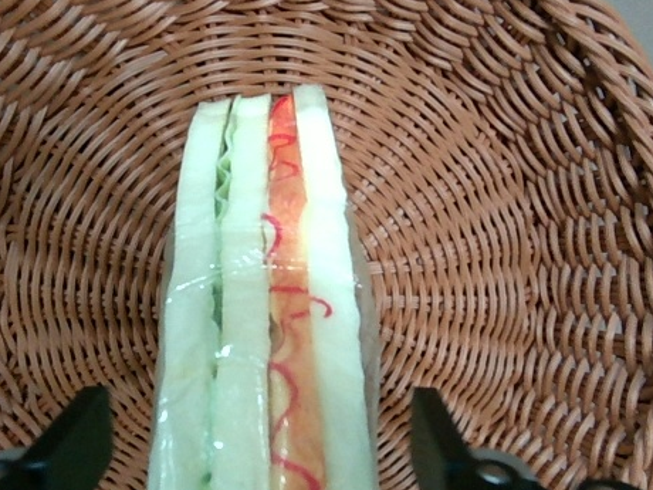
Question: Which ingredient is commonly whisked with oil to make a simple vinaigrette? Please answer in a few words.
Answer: Vinegar

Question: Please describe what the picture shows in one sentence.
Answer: A wrapped sandwich with white bread, a green layer and an orange filling with red streaks lies in a brown woven basket, with dark gripper fingers visible at the lower edges.

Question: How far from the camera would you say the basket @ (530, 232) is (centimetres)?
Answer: around 22.7 centimeters

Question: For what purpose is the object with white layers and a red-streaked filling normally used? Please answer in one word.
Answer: Eating

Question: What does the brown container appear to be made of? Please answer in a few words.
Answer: Woven wicker or a similar material

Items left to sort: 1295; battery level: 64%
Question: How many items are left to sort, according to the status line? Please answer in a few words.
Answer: 1295 items

